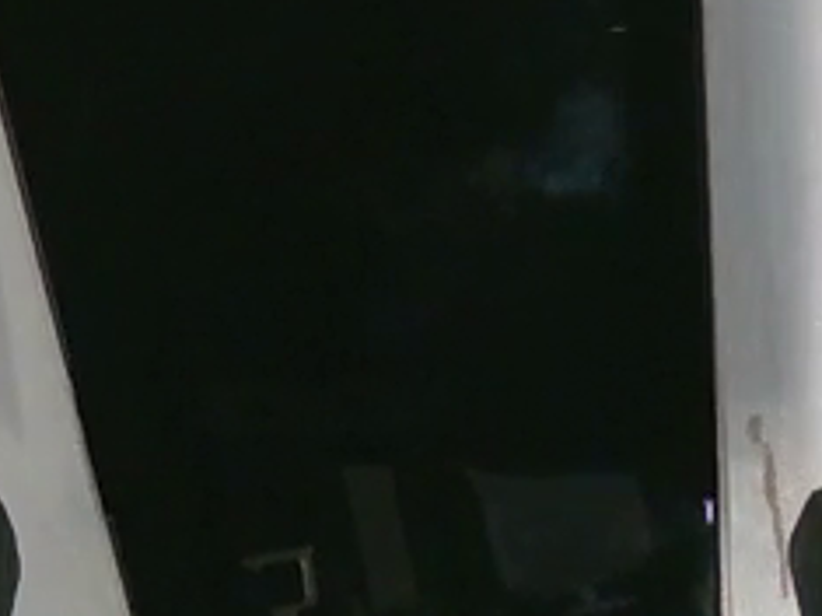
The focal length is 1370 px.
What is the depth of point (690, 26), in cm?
13.1
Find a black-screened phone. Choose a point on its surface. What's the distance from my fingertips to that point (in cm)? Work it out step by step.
Where the fingertips would meet: at (400, 519), depth ≈ 14.9 cm
Black-screened phone: at (327, 110), depth ≈ 13.4 cm
Forward = object depth - fingertip depth = 13.4 - 14.9 = -1.5 cm
Right of the fingertips ≈ -0.7 cm
Down from the fingertips ≈ -4.2 cm
Distance = sqrt(forward^2 + right^2 + down^2) = sqrt((-1.5)^2 + (-0.7)^2 + (-4.2)^2) = 4.5 cm
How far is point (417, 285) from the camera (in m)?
0.141
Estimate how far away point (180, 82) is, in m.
0.132
